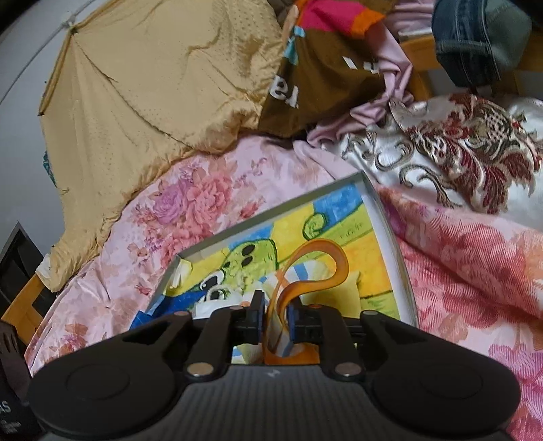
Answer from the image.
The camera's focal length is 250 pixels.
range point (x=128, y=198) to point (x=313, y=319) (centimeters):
76.2
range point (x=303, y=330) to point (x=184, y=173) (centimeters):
64.0
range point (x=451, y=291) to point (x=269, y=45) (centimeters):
66.7
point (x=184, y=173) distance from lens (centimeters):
64.0
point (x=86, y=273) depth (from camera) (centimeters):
53.7
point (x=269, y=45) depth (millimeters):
521
